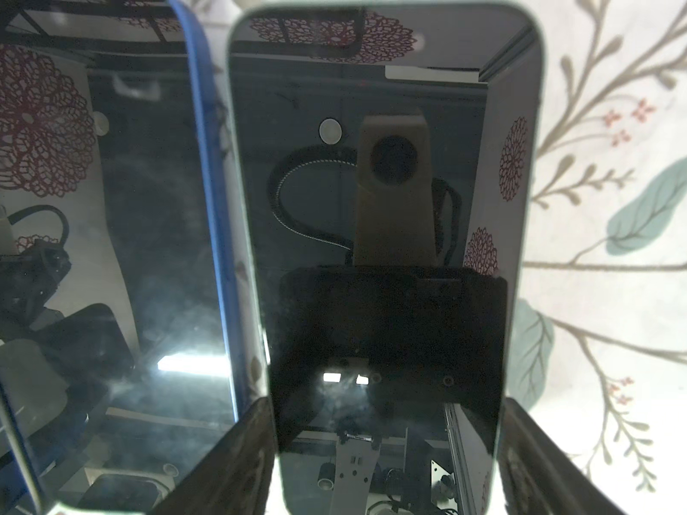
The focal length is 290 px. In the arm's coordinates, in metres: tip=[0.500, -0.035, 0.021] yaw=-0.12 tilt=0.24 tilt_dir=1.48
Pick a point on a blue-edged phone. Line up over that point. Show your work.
Blue-edged phone: pixel (132, 224)
Going straight down, the gripper lands at: (383, 414)
Offset right in the image ≈ -0.065 m
Offset up in the image ≈ 0.060 m
Image right, in the arm's axes = (cos(yaw), sin(yaw)) = (cos(-0.12), sin(-0.12)) = (0.993, -0.120)
Image up, in the arm's axes = (-sin(yaw), cos(yaw)) = (0.120, 0.993)
Move = offset right × image right + offset up × image up = -0.065 × (0.993, -0.120) + 0.060 × (0.120, 0.993) = (-0.057, 0.067) m
New position = tip + move = (0.500, -0.035) + (-0.057, 0.067) = (0.443, 0.032) m
Length of the move = √((-0.057)² + 0.067²) = 0.088 m
Lined up already (within 0.02 m)? 0.088 ≥ 0.02, so no
